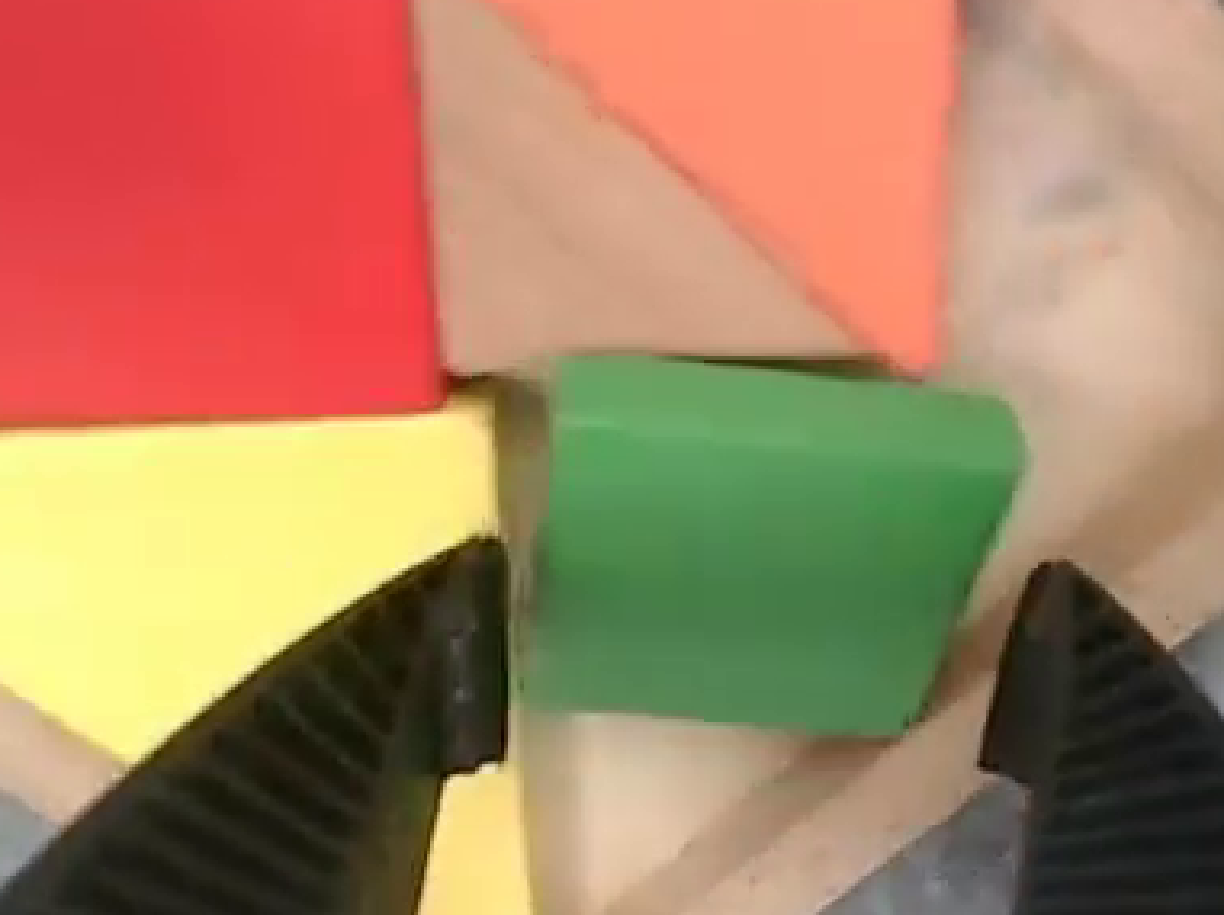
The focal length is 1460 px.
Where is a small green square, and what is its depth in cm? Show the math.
Pixel: (769, 537)
Opposite edges: (543, 527), (978, 570)
Span in the image = sqrt((978 - 543)^2 + (570 - 527)^2) = 437 px
True span ≈ 3.7 cm
Depth = focal length * true span / span in the image = 1460 * 3.7 / 437 = 12.4 cm
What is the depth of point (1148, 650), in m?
0.110
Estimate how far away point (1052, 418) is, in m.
0.132
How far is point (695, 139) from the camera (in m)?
0.115
